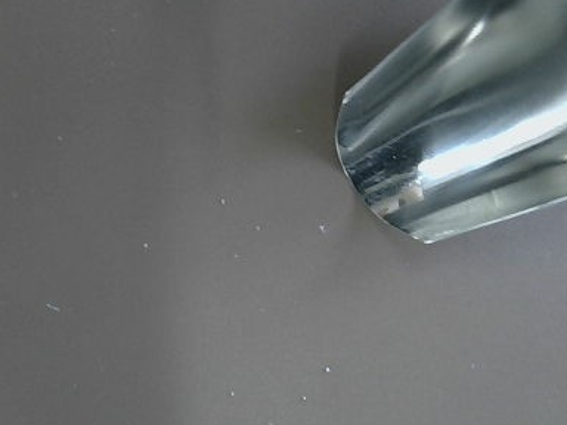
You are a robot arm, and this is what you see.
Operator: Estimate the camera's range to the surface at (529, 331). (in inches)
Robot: 11.9 in
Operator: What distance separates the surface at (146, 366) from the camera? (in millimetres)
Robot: 301 mm
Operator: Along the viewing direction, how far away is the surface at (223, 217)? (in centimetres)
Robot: 29.4 cm
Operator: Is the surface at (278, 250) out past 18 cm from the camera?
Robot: yes
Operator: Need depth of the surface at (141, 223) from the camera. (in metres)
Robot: 0.294 m
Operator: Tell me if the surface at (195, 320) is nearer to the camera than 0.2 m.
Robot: no
